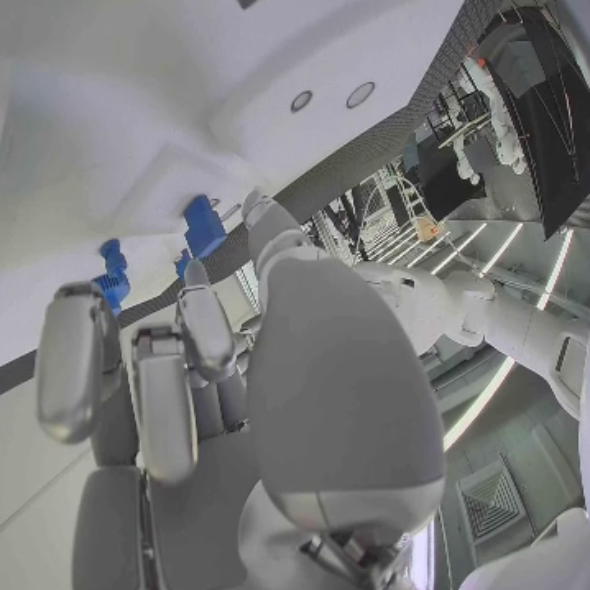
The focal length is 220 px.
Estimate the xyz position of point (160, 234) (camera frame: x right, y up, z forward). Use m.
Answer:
(-0.093, 0.035, 0.134)

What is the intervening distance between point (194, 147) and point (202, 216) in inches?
1.70

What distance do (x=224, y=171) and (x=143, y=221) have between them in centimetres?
5.3

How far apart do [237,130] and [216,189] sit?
48mm

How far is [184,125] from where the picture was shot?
6.9 centimetres

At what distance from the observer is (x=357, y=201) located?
69.5 centimetres

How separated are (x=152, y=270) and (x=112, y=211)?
121mm

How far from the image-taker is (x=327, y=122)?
5.17 inches

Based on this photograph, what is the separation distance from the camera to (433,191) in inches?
122.19

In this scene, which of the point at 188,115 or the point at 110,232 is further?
the point at 110,232

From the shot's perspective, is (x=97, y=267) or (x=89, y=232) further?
(x=97, y=267)

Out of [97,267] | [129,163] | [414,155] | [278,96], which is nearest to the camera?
[129,163]

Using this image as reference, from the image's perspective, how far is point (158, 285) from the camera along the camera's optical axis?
250 mm

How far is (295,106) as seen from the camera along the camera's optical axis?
0.097m

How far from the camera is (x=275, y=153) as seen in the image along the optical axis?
0.135 metres

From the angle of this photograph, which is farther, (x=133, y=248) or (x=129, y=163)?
(x=133, y=248)

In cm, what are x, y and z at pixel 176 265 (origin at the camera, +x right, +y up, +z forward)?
(-12.5, 2.6, 21.3)

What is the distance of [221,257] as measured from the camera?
1.131 ft

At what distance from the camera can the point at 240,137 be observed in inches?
3.84

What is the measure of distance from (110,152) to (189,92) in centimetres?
3.2

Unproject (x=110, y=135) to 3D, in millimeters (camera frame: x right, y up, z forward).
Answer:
(-57, 42, 48)

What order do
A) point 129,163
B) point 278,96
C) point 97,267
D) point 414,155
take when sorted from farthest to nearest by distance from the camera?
1. point 414,155
2. point 97,267
3. point 278,96
4. point 129,163

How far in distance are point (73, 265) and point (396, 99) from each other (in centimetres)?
24.3
